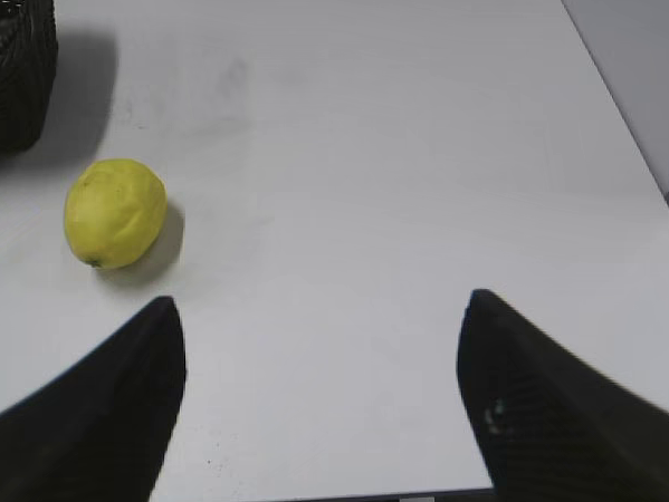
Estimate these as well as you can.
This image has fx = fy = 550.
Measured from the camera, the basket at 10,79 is 37.9 cm away.
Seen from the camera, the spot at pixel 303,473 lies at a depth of 31.0 cm.
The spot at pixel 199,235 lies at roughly 39.7 cm from the camera.
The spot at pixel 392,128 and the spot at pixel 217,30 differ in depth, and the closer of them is the spot at pixel 392,128.
